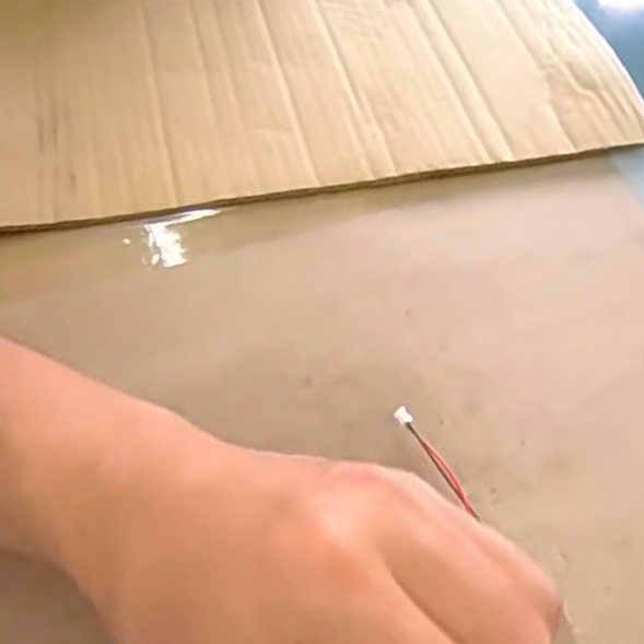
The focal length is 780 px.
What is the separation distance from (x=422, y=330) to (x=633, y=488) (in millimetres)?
111

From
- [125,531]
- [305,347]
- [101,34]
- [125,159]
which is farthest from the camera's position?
[101,34]

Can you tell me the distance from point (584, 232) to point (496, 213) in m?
0.046

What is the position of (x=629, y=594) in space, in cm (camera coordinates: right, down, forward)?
(11.8, 10.4, 31.6)

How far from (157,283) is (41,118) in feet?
0.397

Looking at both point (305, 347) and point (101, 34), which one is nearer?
point (305, 347)

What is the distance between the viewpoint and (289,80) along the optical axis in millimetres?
454

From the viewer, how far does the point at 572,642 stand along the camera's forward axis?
304 millimetres

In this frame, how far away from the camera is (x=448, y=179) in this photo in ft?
1.400

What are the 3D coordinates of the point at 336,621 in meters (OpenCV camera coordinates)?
(0.003, 0.065, 0.178)

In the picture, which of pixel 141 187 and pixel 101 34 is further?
pixel 101 34

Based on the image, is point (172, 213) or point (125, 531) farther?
point (172, 213)

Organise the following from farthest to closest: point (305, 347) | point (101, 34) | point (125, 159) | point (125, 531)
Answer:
point (101, 34) > point (125, 159) > point (305, 347) > point (125, 531)

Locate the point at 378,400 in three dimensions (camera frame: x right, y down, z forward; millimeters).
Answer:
(25, 34, 352)

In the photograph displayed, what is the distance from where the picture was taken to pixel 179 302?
373mm

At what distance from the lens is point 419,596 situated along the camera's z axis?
194 millimetres

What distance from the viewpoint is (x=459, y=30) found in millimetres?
492

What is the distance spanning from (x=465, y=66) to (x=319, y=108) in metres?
0.102

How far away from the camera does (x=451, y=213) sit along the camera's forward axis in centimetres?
41.5

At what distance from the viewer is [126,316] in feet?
1.202

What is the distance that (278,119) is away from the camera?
434mm

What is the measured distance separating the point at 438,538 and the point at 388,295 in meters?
0.193

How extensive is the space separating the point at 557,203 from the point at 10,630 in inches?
12.76
